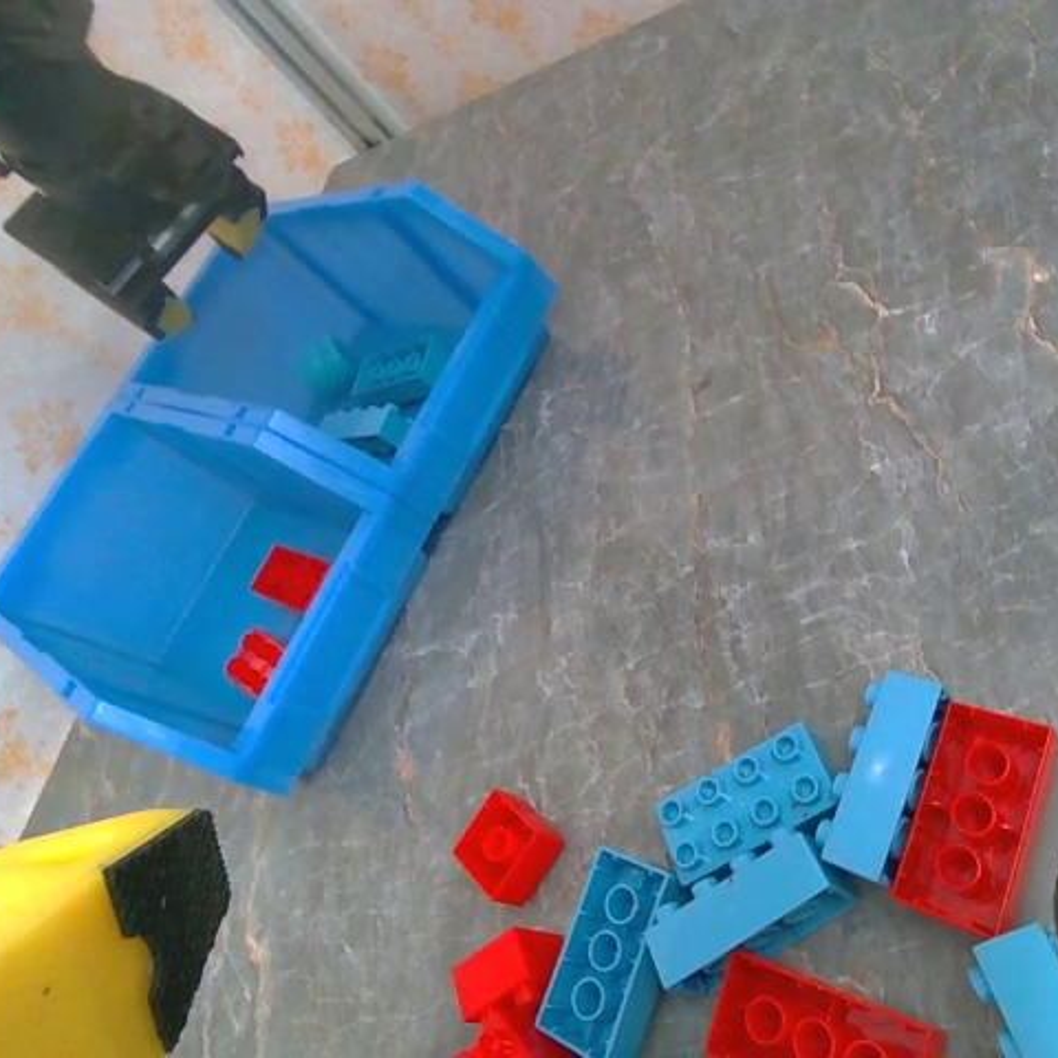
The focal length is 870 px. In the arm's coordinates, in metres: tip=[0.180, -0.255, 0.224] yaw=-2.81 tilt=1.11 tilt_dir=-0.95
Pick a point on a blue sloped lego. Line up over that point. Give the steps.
Blue sloped lego: at (858, 838)
Spot straight below the gripper: (994, 993)
Gap right in the picture ≈ -0.031 m
Gap up in the picture ≈ 0.043 m
Picture right, in the arm's axes = (cos(yaw), sin(yaw)) = (cos(-2.81), sin(-2.81)) = (-0.946, -0.326)
Picture up, in the arm's axes = (-sin(yaw), cos(yaw)) = (0.326, -0.946)
Move = gap right × picture right + gap up × picture up = -0.031 × (-0.946, -0.326) + 0.043 × (0.326, -0.946) = (0.043, -0.031) m
Target = tip + move = (0.180, -0.255) + (0.043, -0.031) = (0.223, -0.286) m
Length of the move = √(0.043² + (-0.031)²) = 0.053 m
Lined up before the move (within 0.02 m)? 0.053 ≥ 0.02, so no
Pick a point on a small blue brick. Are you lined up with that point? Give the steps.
Small blue brick: at (776, 787)
Spot straight below the gripper: (994, 993)
Gap right in the picture ≈ -0.060 m
Gap up in the picture ≈ 0.067 m
Picture right, in the arm's axes = (cos(yaw), sin(yaw)) = (cos(-2.81), sin(-2.81)) = (-0.946, -0.326)
Picture up, in the arm's axes = (-sin(yaw), cos(yaw)) = (0.326, -0.946)
Move = gap right × picture right + gap up × picture up = -0.060 × (-0.946, -0.326) + 0.067 × (0.326, -0.946) = (0.079, -0.044) m
Target = tip + move = (0.180, -0.255) + (0.079, -0.044) = (0.259, -0.299) m
Length of the move = √(0.079² + (-0.044)²) = 0.090 m
Lined up (within 0.02 m)? 0.090 ≥ 0.02, so no
